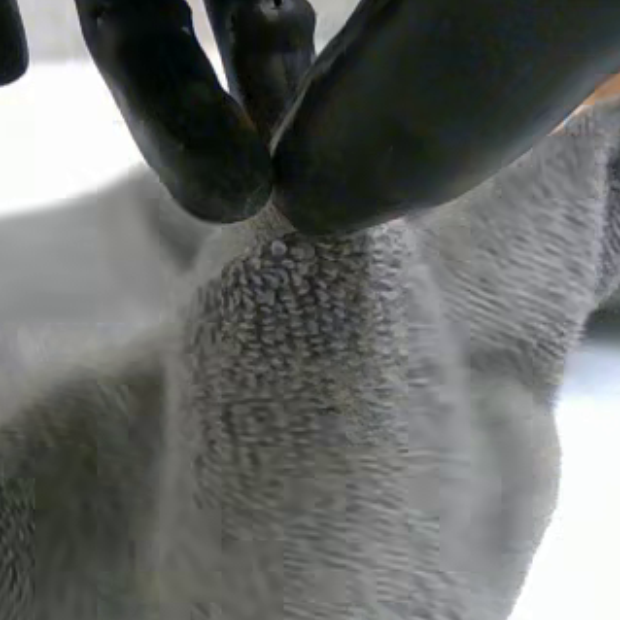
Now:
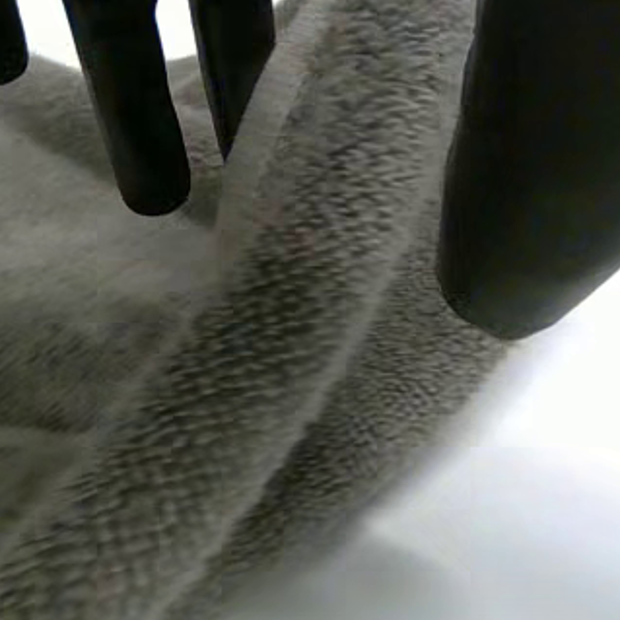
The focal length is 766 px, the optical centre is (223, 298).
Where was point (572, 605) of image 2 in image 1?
out of view
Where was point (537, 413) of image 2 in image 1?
[559, 594]
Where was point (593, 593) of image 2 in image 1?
out of view
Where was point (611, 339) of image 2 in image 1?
out of view
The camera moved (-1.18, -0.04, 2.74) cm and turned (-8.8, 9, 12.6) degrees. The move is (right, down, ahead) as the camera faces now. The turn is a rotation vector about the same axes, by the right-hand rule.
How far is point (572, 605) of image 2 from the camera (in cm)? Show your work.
Same point in image 1: out of view, so can't triangulate
Depth ≈ 14.6 cm
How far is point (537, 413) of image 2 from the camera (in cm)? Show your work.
Same point in image 1: (559, 594)
Lens distortion: small
Without the rotation = (559, 594) rotated by (8.8, -9, -12.6) degrees = (453, 394)
Disparity in x = 453 − 537 = -84 px
Pixels from centre = 453 − 223 = 230 px
Depth = (focal length × move right − pixels from centre × move ahead) ÷ disparity = (766 × (-1.18) − 230 × 2.74) ÷ (-84) = (-903.88 − 630.2) ÷ (-84) = -1534.08 ÷ (-84) = 18.3 cm
